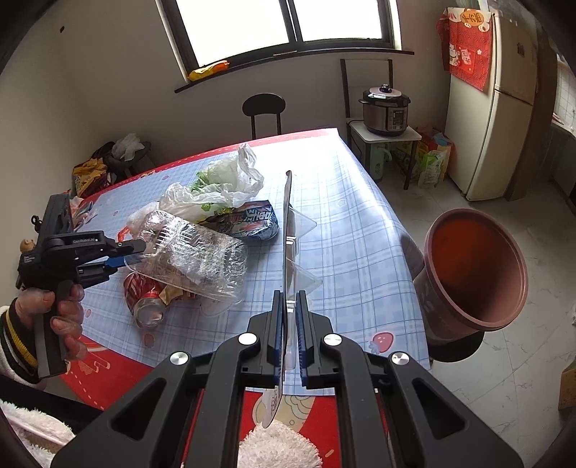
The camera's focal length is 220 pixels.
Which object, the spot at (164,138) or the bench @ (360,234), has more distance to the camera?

The spot at (164,138), it's more distant.

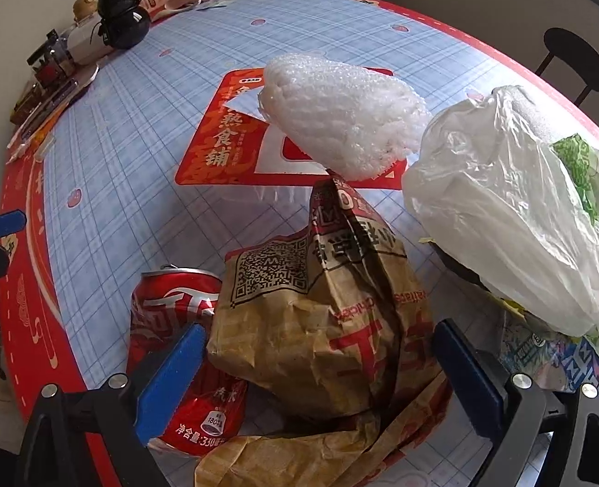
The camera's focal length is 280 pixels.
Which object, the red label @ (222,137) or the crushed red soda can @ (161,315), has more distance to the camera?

The red label, it's more distant.

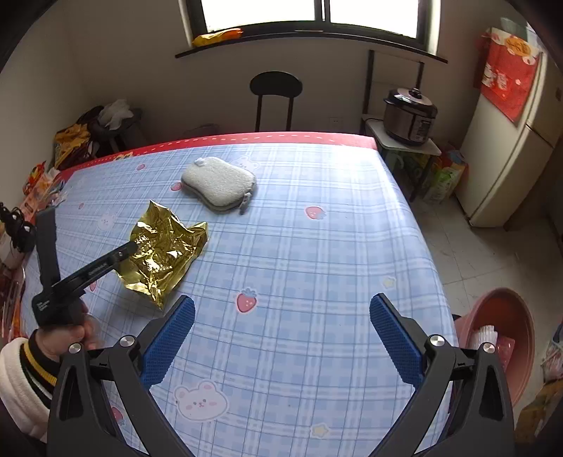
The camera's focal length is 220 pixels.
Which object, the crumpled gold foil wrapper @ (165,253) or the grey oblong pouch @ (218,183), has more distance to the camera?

The grey oblong pouch, it's more distant.

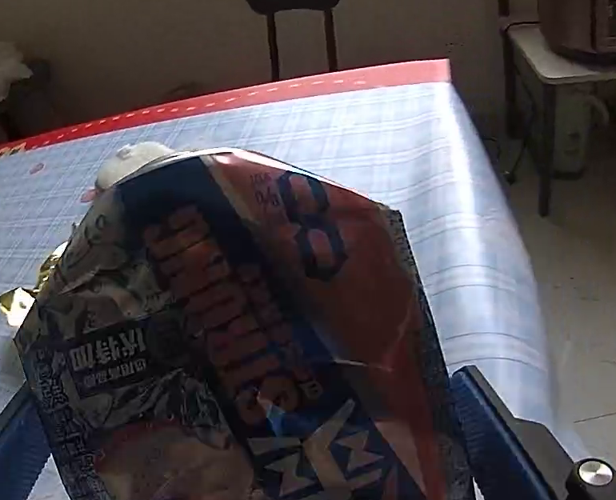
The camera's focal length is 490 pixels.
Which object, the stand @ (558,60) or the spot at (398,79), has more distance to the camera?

The stand @ (558,60), it's more distant.

